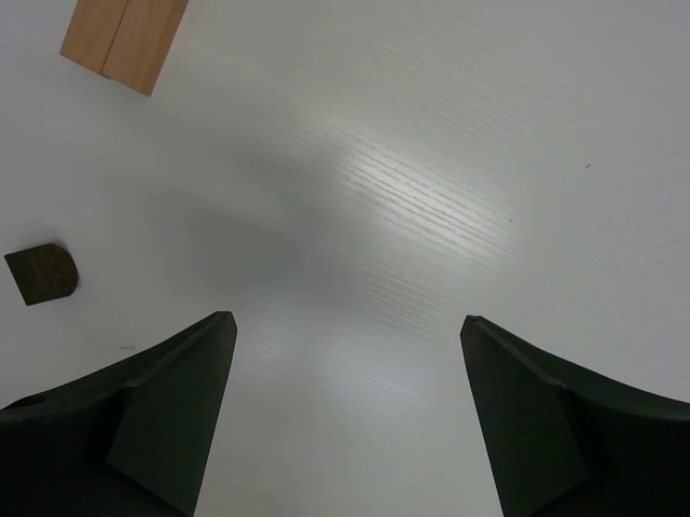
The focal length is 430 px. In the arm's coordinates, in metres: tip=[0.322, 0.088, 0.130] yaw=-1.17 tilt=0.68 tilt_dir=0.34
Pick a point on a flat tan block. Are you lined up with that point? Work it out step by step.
Flat tan block: pixel (122, 37)
Spot straight below the gripper: (336, 258)
Offset right in the picture ≈ -0.123 m
Offset up in the picture ≈ 0.135 m
Picture right, in the arm's axes = (cos(yaw), sin(yaw)) = (cos(-1.17), sin(-1.17)) = (0.390, -0.921)
Picture up, in the arm's axes = (-sin(yaw), cos(yaw)) = (0.921, 0.390)
Move = offset right × picture right + offset up × picture up = -0.123 × (0.390, -0.921) + 0.135 × (0.921, 0.390) = (0.076, 0.166) m
New position = tip + move = (0.322, 0.088) + (0.076, 0.166) = (0.398, 0.254) m
Distance to move = √(0.076² + 0.166²) = 0.183 m
Lined up (within 0.02 m)? 0.183 ≥ 0.02, so no
